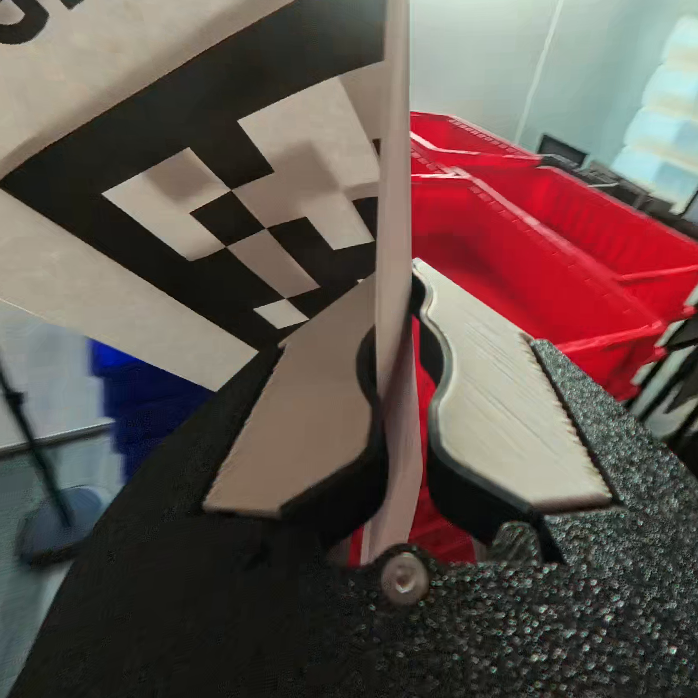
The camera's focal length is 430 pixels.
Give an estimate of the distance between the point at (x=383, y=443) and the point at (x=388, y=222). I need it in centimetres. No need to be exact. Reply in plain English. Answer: Between the point at (x=383, y=443) and the point at (x=388, y=222), the distance is 5 cm.
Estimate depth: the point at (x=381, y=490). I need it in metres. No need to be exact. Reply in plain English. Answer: The camera sees the point at (x=381, y=490) at a depth of 0.08 m.
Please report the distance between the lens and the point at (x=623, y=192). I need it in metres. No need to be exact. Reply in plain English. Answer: Looking through the camera, the point at (x=623, y=192) is about 1.31 m away.
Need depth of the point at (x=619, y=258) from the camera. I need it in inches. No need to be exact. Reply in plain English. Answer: Relative to the camera, the point at (x=619, y=258) sits at a depth of 29 in.
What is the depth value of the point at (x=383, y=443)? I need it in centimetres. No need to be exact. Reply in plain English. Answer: The camera sees the point at (x=383, y=443) at a depth of 8 cm.
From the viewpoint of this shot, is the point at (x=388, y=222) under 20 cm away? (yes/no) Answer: yes
